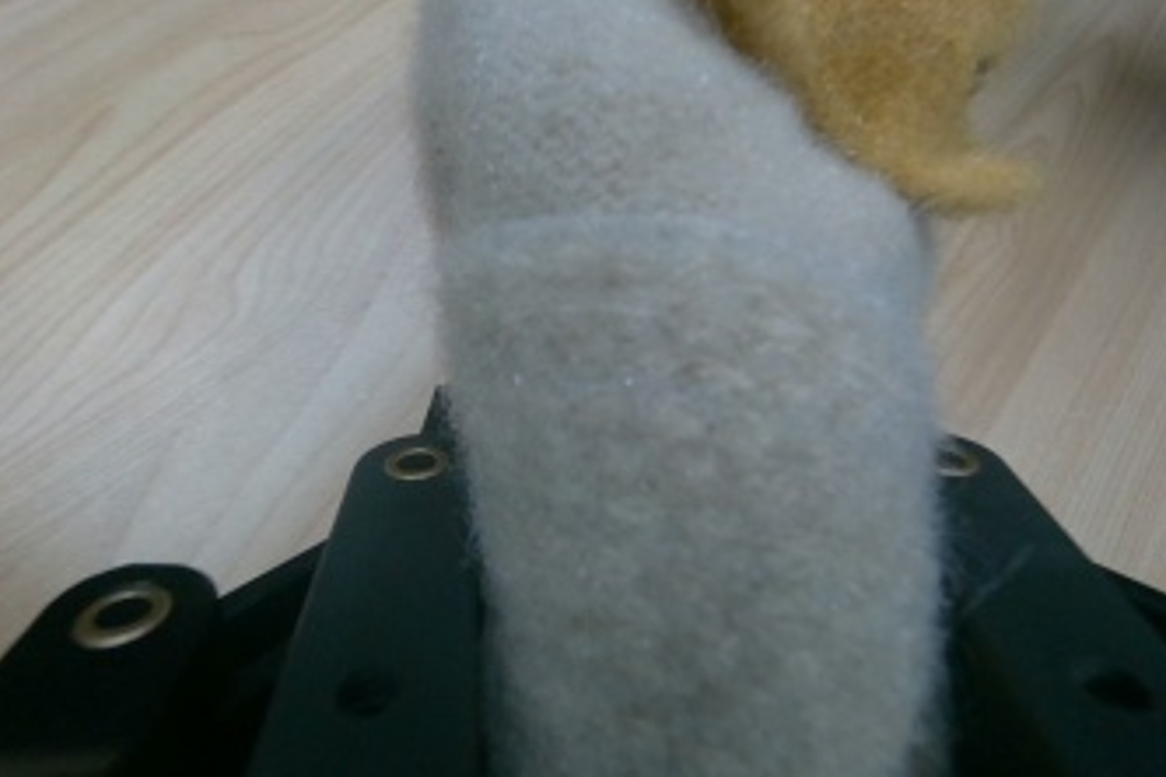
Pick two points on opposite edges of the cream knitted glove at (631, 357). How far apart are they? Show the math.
Real span: about 4.1 cm
Edge pixels: (454, 365), (919, 345)
Apparent span = sqrt((919 - 454)^2 + (365 - 345)^2) = 465 px
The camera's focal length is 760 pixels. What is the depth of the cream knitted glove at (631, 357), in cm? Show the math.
Depth = focal length * real span / apparent span = 760 * 4.1 / 465 = 6.7 cm
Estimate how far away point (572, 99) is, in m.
0.07
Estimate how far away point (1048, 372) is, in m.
0.25
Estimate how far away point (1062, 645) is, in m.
0.06
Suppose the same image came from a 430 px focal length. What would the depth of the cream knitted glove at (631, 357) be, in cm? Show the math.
Depth = focal length * real span / apparent span = 430 * 4.1 / 465 = 3.8 cm
